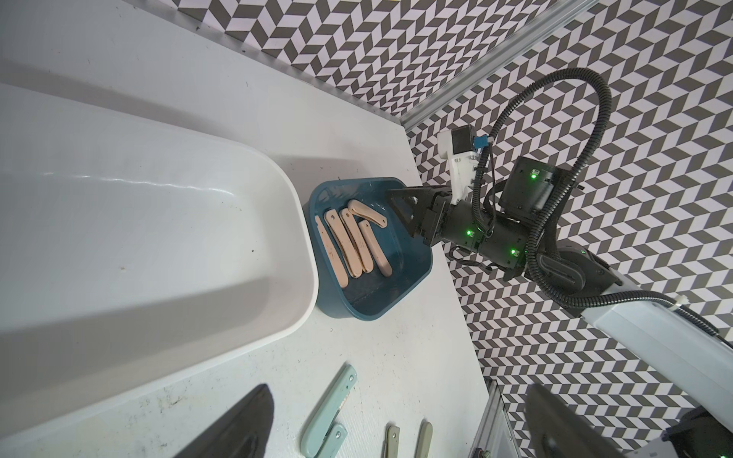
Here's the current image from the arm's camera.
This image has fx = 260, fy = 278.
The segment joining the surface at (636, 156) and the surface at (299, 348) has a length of 26.7 inches.
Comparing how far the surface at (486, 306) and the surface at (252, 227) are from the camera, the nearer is the surface at (252, 227).
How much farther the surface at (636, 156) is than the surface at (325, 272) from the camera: 8.7 inches.
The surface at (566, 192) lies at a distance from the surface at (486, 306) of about 19.6 inches.
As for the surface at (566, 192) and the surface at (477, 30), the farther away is the surface at (477, 30).
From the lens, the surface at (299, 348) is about 11.7 inches away.
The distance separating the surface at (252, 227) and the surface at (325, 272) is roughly 3.7 inches.
